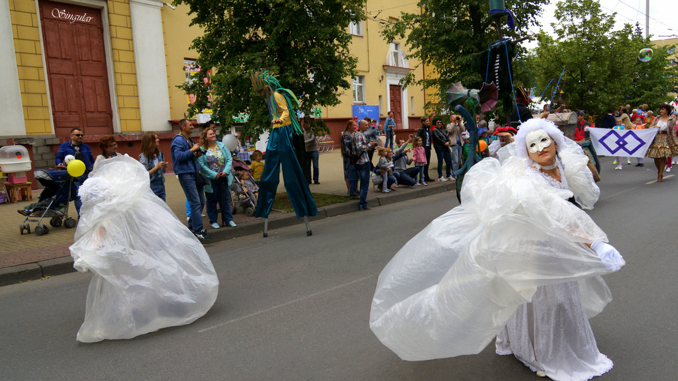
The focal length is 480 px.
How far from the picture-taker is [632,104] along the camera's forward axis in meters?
27.2

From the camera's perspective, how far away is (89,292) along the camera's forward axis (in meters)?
4.06

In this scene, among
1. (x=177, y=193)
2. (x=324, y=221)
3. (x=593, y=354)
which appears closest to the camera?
(x=593, y=354)

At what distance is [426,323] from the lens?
107 inches

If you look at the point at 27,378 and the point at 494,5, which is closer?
the point at 27,378

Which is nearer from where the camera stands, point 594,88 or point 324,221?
point 324,221

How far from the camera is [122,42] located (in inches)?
609

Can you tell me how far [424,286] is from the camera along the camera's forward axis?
289 centimetres

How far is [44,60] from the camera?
13789 millimetres

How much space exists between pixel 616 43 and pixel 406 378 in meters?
23.3

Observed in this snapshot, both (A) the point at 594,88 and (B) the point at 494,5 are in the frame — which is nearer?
(B) the point at 494,5

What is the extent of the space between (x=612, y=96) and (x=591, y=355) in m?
21.5

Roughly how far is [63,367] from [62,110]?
13.1 metres

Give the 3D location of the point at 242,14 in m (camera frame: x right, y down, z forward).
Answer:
(-1.96, -3.57, 9.83)

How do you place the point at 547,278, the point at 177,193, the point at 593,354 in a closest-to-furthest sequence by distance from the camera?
1. the point at 547,278
2. the point at 593,354
3. the point at 177,193

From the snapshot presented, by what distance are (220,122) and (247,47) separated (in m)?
1.67

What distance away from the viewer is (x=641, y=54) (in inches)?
781

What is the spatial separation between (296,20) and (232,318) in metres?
6.96

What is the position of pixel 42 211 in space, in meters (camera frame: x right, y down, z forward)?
(-5.06, 0.37, 8.24)

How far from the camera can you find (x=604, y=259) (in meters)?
2.64

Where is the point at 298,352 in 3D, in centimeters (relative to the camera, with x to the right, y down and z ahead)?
(-30, 120, 358)

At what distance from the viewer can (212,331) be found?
4090 millimetres

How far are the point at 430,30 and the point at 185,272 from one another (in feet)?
42.2
